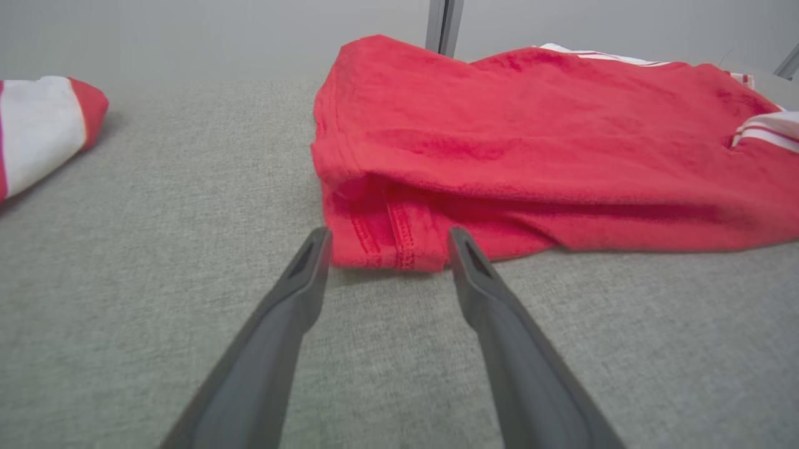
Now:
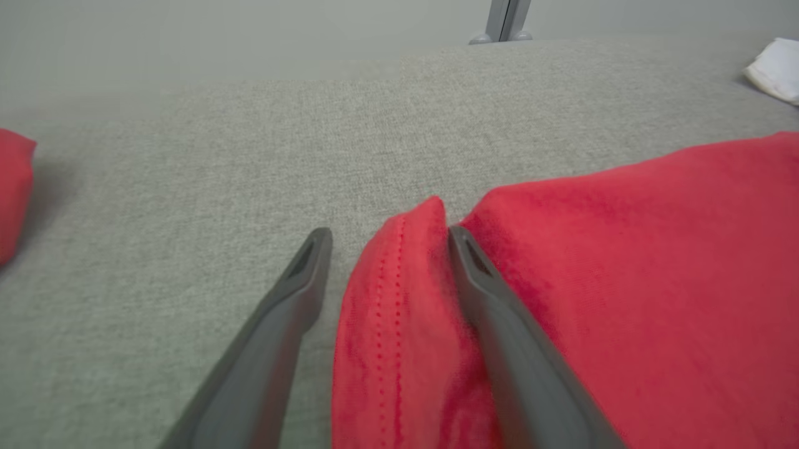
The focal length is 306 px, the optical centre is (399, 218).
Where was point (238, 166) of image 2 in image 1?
[234, 108]
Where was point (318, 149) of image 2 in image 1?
[282, 102]
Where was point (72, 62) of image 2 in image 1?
[78, 77]
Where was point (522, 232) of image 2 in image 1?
[387, 126]
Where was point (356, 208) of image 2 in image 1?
[302, 123]
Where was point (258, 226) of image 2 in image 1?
[246, 130]
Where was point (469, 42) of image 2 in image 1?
hidden
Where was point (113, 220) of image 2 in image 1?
[157, 130]
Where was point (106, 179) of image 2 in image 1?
[148, 115]
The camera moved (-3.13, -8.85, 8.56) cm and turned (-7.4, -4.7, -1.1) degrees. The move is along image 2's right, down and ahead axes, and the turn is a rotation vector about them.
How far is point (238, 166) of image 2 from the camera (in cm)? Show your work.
In image 1: (234, 108)
Lens distortion: small
With the camera's turn undone = (234, 108) rotated by (7.4, 4.7, 1.1) degrees = (259, 63)
Disparity in y = 63 − 166 = -103 px
Pixels from centre = 63 − 218 = -155 px
Depth = (focal length × move down − pixels from centre × move ahead) / disparity = (306 × (-8.85) − (-155) × 8.56) / (-103) = (-2708.1 − (-1326.8)) / (-103) = -1381.3 / (-103) = 13.4 cm
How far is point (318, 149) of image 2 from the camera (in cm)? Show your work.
In image 1: (282, 102)
Lens distortion: small
With the camera's turn undone = (282, 102) rotated by (7.4, 4.7, 1.1) degrees = (307, 56)
Disparity in y = 56 − 149 = -93 px
Pixels from centre = 56 − 218 = -162 px
Depth = (focal length × move down − pixels from centre × move ahead) / disparity = (306 × (-8.85) − (-162) × 8.56) / (-93) = (-2708.1 − (-1386.72)) / (-93) = -1321.38 / (-93) = 14.2 cm
